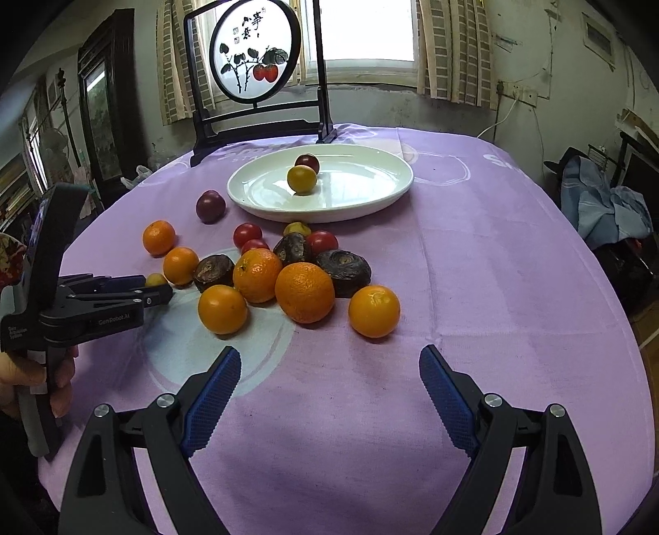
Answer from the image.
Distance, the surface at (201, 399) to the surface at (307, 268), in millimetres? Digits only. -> 116
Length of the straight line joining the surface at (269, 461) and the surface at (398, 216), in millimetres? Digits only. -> 271
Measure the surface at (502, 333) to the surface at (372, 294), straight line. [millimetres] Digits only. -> 110
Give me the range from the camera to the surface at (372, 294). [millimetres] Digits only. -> 158
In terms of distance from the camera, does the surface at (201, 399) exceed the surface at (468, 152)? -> Nope
